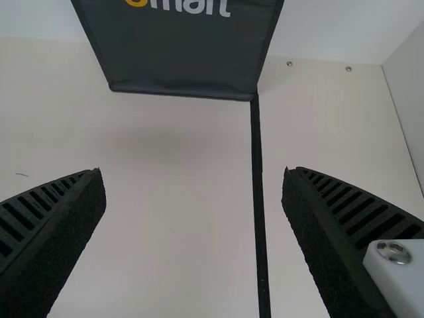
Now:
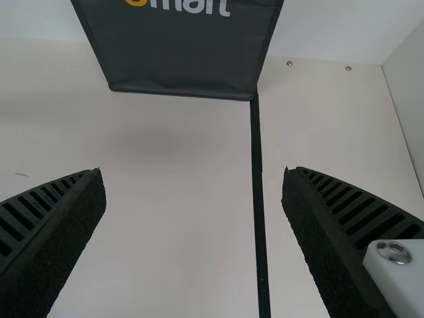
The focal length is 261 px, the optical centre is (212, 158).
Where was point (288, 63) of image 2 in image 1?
[288, 63]
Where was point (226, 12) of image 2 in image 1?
[227, 13]
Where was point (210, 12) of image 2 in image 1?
[210, 12]
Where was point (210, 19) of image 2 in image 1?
[210, 20]
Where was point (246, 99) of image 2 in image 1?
[246, 100]
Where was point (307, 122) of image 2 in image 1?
[307, 122]
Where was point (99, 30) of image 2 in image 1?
[99, 30]
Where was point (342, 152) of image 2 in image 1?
[342, 153]
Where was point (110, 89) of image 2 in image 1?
[111, 89]
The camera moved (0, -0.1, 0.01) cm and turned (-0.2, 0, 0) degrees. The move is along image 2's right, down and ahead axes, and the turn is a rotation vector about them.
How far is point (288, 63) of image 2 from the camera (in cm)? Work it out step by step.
Same point in image 1: (288, 63)
Lens distortion: small
Corrected for the turn = (288, 63) rotated by (0.2, 0, 0) degrees = (288, 62)
Disparity in y = 62 - 63 = -1 px, too small to triangulate
Estimated depth ≈ 58.9 cm
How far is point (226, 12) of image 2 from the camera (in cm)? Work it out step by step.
Same point in image 1: (227, 13)
Lens distortion: small
Corrected for the turn = (227, 13) rotated by (0.2, 0, 0) degrees = (227, 12)
Disparity in x = 227 - 226 = 1 px, too small to triangulate
Estimated depth ≈ 37.0 cm
